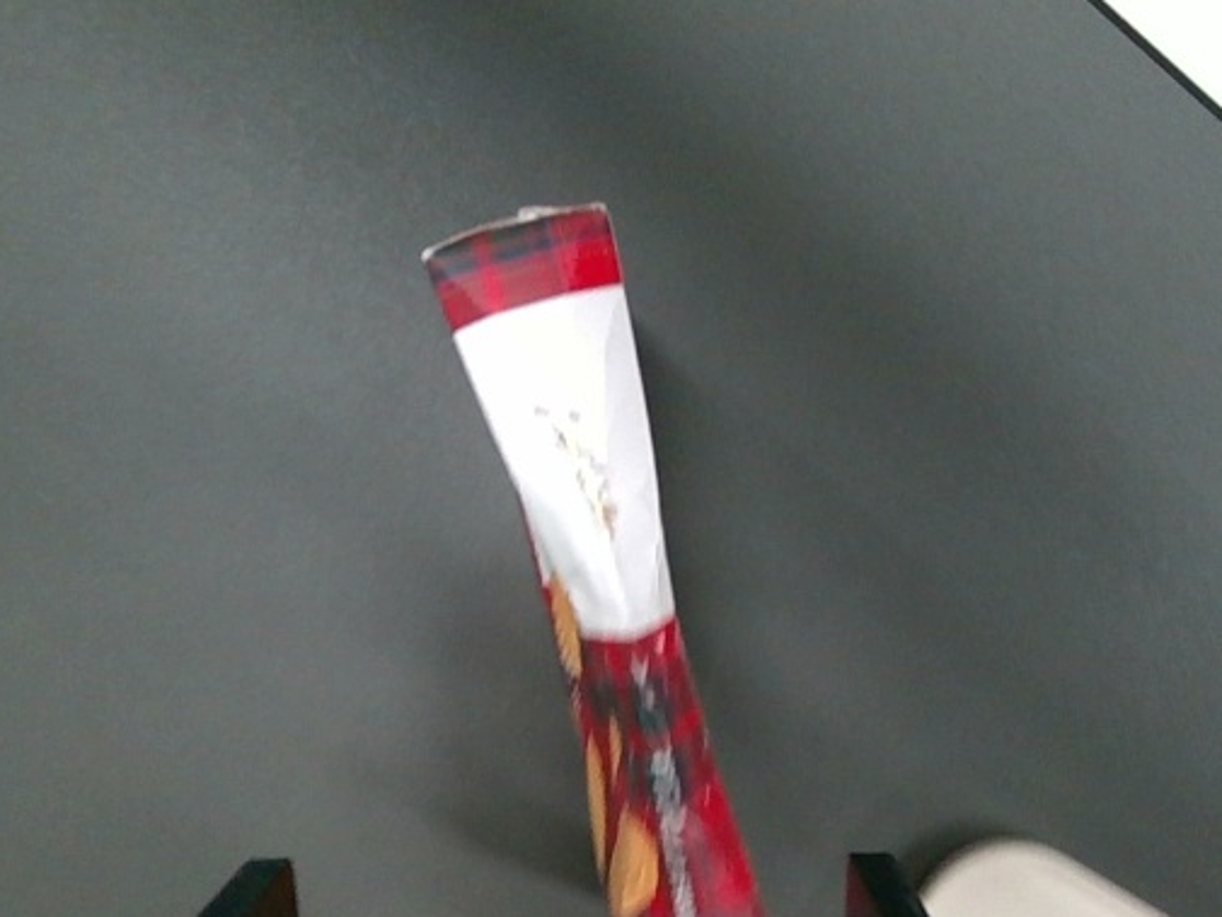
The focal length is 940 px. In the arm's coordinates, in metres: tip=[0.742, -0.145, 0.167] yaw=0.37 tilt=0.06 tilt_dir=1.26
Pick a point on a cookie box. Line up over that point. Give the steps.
Cookie box: at (615, 673)
Spot straight below the gripper: (573, 742)
Offset right in the picture ≈ 0.011 m
Offset up in the picture ≈ 0.022 m
Picture right, in the arm's axes = (cos(yaw), sin(yaw)) = (cos(0.37), sin(0.37)) = (0.932, 0.362)
Picture up, in the arm's axes = (-sin(yaw), cos(yaw)) = (-0.362, 0.932)
Move = offset right × picture right + offset up × picture up = 0.011 × (0.932, 0.362) + 0.022 × (-0.362, 0.932) = (0.002, 0.024) m
New position = tip + move = (0.742, -0.145) + (0.002, 0.024) = (0.744, -0.121) m
Distance to move = √(0.002² + 0.024²) = 0.024 m
Lined up before the move (within 0.02 m)? 0.024 ≥ 0.02, so no
